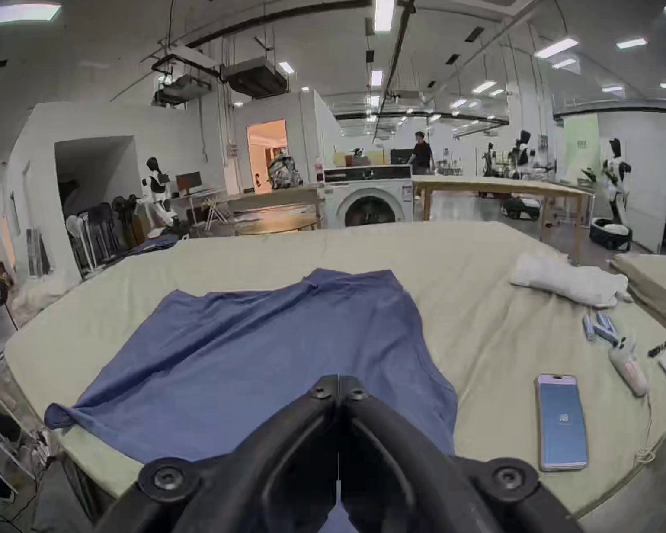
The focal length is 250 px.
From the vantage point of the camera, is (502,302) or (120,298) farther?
(120,298)

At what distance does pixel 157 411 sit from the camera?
0.27m

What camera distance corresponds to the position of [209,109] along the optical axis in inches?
199.33

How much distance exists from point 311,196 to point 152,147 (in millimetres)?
4965

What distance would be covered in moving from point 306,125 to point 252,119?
1561mm

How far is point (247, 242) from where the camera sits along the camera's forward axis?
106.9 cm

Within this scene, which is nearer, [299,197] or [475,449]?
[475,449]

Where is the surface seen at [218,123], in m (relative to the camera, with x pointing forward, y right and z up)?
(5.222, -2.951, 3.667)

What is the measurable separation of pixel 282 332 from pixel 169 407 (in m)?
0.24

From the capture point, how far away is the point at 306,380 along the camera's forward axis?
33.6 centimetres

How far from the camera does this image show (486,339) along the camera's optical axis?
0.35 m

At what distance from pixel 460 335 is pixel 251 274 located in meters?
0.59

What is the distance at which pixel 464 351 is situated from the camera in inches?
13.50

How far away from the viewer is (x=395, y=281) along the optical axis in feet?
1.82

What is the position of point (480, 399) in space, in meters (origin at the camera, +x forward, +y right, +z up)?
(0.258, 0.196, -0.176)

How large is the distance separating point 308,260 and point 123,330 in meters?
0.58

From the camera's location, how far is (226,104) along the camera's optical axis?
5.34m

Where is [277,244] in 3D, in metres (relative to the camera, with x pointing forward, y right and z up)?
(0.995, -0.227, 0.092)

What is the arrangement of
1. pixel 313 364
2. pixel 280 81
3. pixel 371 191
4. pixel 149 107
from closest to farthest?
1. pixel 313 364
2. pixel 371 191
3. pixel 149 107
4. pixel 280 81

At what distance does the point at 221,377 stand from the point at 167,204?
4.20m

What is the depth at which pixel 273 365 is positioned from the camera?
36.9cm

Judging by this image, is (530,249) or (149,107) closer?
(530,249)

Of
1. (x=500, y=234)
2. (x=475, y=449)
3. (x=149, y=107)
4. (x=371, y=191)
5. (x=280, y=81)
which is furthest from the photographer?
(x=280, y=81)
